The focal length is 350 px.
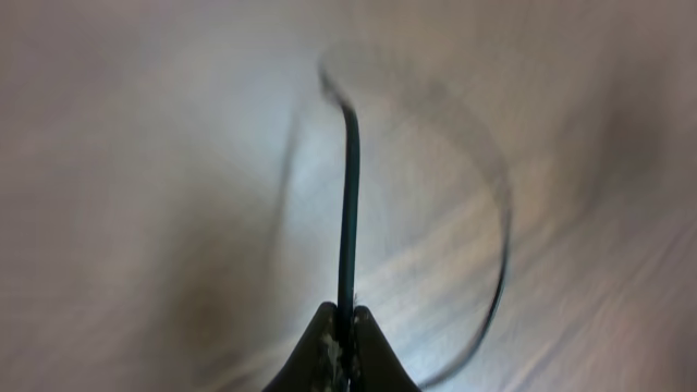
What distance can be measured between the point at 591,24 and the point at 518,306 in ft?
0.978

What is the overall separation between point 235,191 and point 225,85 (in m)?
0.086

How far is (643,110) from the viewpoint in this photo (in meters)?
0.375

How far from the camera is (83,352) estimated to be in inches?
10.31

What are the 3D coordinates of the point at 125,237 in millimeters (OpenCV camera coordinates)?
(-171, 32, 269)

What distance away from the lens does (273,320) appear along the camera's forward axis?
291 mm

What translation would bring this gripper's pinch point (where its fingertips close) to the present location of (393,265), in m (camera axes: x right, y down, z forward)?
(0.040, 0.027, 0.218)

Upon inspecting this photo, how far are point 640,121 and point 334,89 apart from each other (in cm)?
33.1

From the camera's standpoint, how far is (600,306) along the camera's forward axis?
36.0 centimetres

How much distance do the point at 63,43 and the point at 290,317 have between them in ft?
0.896

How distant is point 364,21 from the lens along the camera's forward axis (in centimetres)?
31.1

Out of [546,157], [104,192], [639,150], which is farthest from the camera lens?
[639,150]

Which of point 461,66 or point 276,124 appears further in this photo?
point 461,66

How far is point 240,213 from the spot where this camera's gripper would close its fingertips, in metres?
0.212

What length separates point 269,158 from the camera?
29.2 cm

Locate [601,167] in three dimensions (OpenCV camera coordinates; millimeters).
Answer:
(261, -30, 362)

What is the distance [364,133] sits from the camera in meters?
0.310

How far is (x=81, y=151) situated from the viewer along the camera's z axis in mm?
263

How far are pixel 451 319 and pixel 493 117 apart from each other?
195mm

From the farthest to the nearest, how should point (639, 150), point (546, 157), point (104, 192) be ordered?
point (639, 150) > point (546, 157) > point (104, 192)

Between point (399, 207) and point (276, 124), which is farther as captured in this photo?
point (399, 207)

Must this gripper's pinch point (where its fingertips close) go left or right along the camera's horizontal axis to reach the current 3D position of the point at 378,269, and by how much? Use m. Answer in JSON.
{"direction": "right", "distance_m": 0.026}

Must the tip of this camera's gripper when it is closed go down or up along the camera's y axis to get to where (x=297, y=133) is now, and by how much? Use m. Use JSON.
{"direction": "up", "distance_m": 0.087}

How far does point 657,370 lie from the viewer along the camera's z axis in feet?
1.228

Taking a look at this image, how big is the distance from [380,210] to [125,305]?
8.47 inches

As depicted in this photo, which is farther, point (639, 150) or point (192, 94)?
point (639, 150)

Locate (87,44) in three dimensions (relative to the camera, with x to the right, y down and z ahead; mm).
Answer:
(-199, -116, 265)
